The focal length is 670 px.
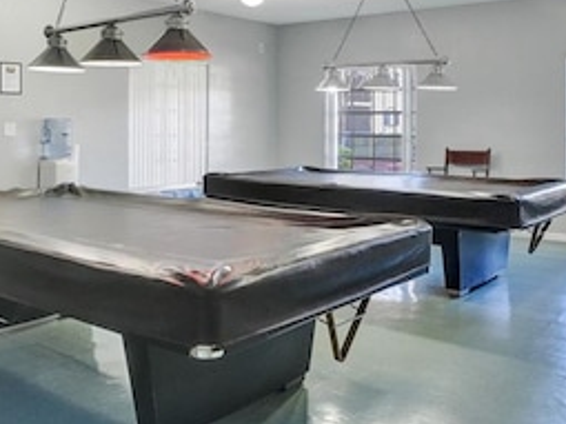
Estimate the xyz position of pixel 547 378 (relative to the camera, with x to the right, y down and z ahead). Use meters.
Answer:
(1.28, 0.79, 3.57)

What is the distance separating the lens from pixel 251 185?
543 cm

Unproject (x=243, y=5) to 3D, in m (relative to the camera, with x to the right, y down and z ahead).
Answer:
(-0.48, -2.44, 7.66)

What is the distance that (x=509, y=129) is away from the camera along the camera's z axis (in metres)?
7.66

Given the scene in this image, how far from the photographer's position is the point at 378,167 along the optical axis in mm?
8851

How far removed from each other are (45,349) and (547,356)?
2.72m

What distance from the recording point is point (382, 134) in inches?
344

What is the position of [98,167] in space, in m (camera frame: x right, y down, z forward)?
(-1.95, -0.48, 6.97)

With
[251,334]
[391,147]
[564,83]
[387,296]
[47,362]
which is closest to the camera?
[251,334]

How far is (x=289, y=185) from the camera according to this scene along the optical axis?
530 centimetres

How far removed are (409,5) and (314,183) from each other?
11.3ft

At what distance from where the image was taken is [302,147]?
30.5ft

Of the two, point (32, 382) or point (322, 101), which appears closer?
point (32, 382)

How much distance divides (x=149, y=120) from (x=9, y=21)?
2069mm

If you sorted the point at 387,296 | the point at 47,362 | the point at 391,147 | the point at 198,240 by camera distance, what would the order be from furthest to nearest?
the point at 391,147 → the point at 387,296 → the point at 47,362 → the point at 198,240

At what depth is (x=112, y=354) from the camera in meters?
3.73

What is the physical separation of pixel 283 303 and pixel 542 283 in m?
3.99

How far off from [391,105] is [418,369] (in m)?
5.45

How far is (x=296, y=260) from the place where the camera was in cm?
216

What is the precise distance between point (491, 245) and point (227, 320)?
12.8ft

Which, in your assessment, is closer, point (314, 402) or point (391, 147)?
point (314, 402)

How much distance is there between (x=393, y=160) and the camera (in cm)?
870

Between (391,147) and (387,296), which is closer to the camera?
(387,296)
